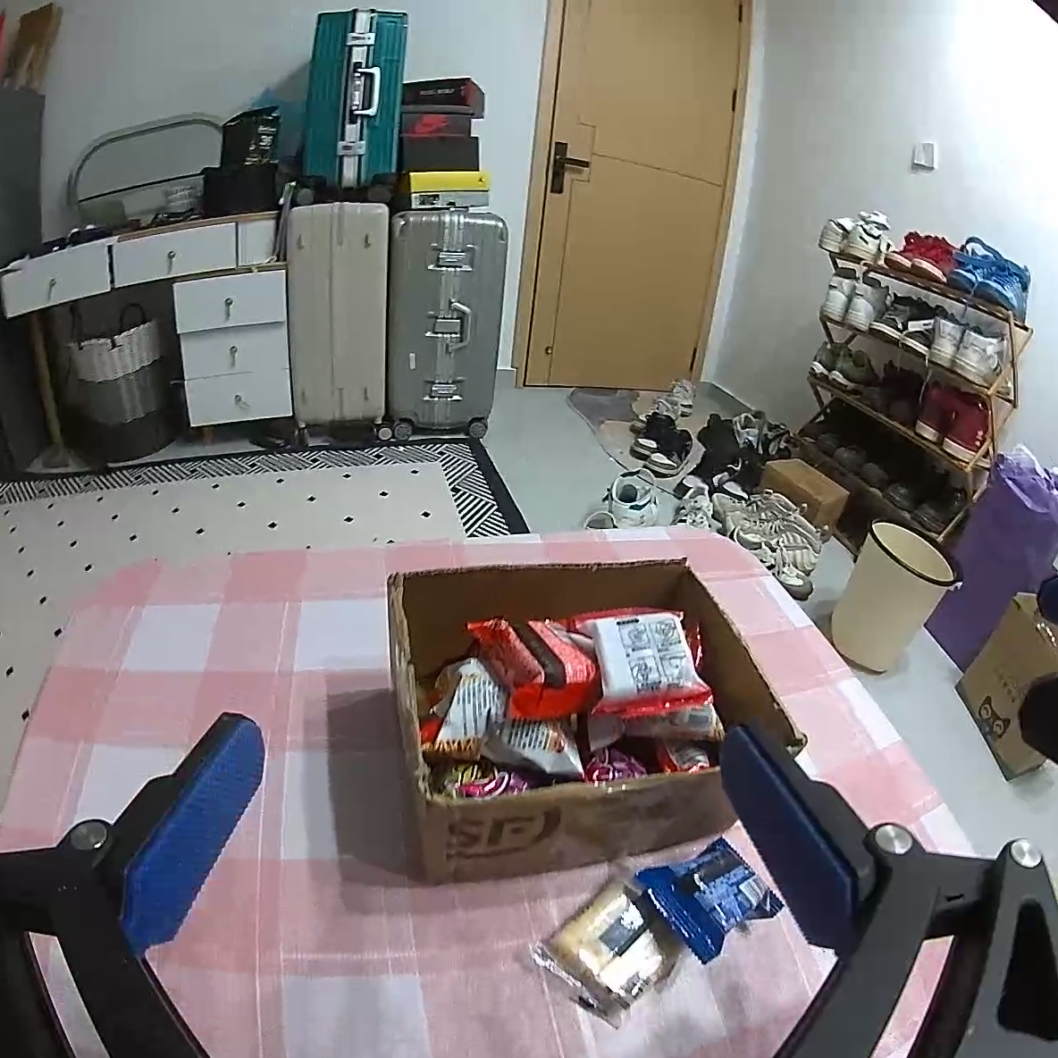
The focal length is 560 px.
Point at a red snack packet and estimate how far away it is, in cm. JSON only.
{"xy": [549, 675], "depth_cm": 26.4}
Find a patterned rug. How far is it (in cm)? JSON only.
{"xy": [47, 558], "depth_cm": 106.5}
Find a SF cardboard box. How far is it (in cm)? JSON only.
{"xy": [574, 825], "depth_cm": 23.1}
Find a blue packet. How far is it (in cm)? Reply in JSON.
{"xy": [712, 893], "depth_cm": 23.4}
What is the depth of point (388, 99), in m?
1.14
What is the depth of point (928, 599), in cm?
91.4
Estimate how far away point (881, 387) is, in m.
1.35
